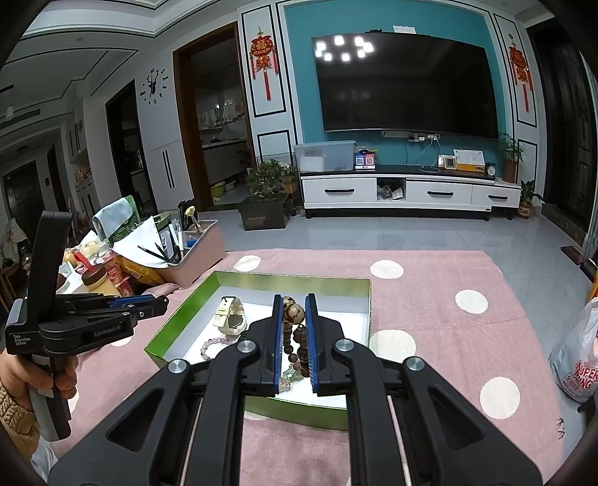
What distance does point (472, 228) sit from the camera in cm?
143.5

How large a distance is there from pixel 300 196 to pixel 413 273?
67.91 inches

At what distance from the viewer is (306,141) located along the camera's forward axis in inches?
77.72

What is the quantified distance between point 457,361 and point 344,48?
2183 mm

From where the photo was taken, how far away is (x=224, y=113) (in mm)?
3587

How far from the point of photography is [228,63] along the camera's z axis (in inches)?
114.24

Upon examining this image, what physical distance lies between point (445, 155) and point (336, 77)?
1168 mm

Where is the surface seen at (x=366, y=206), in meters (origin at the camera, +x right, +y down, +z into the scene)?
(0.568, -0.293, 1.765)

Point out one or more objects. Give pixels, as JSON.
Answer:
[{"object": "brown wooden bead bracelet", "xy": [292, 336]}, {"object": "plastic bag", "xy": [576, 359]}]

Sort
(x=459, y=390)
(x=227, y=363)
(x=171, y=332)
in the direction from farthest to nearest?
(x=171, y=332) > (x=459, y=390) > (x=227, y=363)

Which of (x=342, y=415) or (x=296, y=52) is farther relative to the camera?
(x=296, y=52)

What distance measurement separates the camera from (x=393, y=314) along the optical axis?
0.346m

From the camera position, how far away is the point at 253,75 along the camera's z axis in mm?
1735

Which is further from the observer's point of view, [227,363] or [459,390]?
[459,390]

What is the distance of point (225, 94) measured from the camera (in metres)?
3.422

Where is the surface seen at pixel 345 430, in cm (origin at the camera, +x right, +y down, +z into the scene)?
(5.6, 21.0, 19.0)

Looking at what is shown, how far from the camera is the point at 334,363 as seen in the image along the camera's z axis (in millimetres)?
71

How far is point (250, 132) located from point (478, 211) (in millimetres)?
2226
